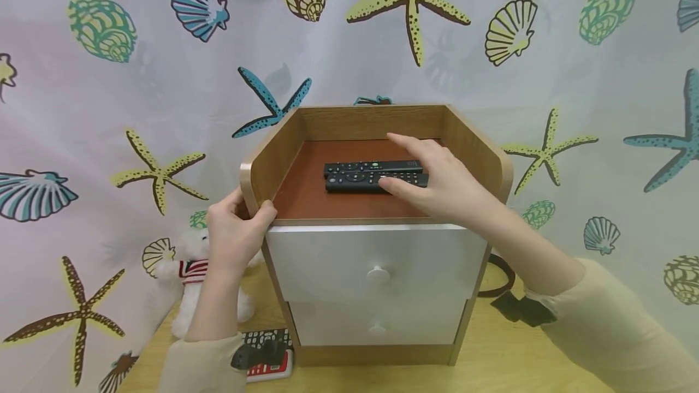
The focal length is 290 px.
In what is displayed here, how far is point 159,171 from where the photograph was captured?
0.609 metres

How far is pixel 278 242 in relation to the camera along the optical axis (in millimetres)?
354

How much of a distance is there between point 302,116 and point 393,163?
225mm

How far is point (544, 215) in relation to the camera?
746 mm

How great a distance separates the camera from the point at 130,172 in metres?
0.582

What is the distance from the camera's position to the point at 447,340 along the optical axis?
1.688ft

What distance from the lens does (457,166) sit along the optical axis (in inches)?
10.54

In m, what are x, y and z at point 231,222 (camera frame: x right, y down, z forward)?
(-0.150, 0.033, 0.316)

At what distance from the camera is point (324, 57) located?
1.749ft

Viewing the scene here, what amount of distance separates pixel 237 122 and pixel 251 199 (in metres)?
0.344

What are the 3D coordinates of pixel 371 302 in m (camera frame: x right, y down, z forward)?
(0.003, 0.180, 0.435)

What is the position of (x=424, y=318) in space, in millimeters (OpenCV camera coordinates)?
(89, 220, 466)

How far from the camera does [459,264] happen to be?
38.9cm

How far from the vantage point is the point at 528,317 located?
0.257 meters

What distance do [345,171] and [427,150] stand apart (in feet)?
0.557
